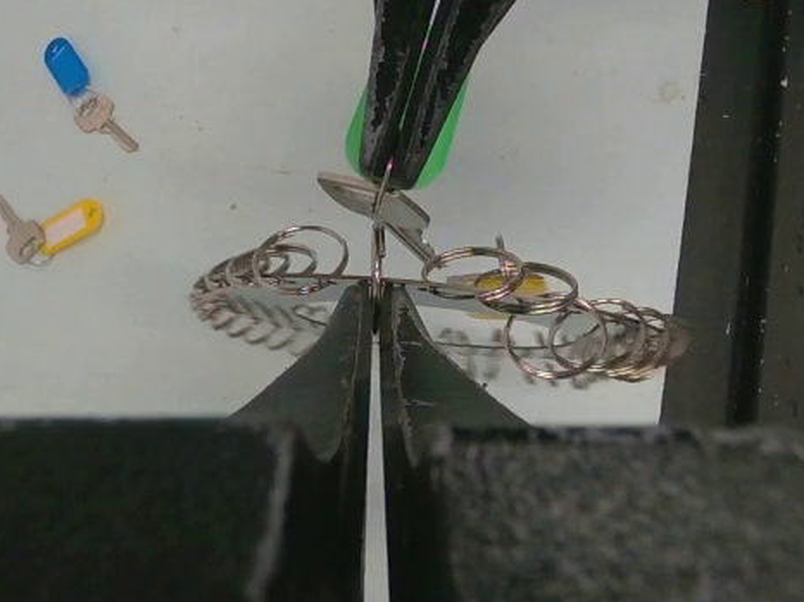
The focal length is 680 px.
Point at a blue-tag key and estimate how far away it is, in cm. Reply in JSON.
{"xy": [69, 71], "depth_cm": 43.6}
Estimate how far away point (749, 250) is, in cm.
35.0
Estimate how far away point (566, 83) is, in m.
0.388
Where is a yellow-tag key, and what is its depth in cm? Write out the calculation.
Position in the image: (85, 218)
Edge pixels: (46, 239), (103, 208)
Size in pixels = sqrt((103 - 46)^2 + (239 - 208)^2) = 65 px
True size: about 4.1 cm
Depth = focal length * true size / size in pixels = 680 * 4.1 / 65 = 42.9 cm
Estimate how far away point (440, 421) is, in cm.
8.0
